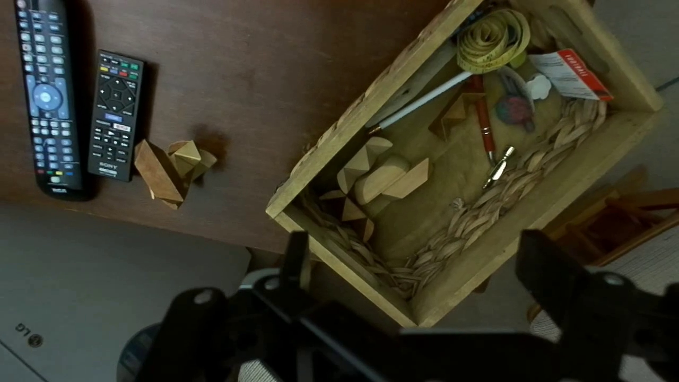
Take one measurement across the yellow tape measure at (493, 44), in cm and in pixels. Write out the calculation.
True size ≈ 4.9 cm
Edge pixels: (478, 19), (506, 64)
Size in pixels = sqrt((506 - 478)^2 + (64 - 19)^2) = 53 px
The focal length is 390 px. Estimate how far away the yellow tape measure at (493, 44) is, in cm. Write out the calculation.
Distance from the camera = focal length * true size / size in pixels = 390 * 4.9 / 53 = 36.1 cm
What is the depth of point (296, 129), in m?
0.435
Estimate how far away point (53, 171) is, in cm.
40.1
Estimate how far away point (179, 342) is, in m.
0.090
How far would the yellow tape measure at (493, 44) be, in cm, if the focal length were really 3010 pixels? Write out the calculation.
Distance from the camera = focal length * true size / size in pixels = 3010 * 4.9 / 53 = 278.3 cm
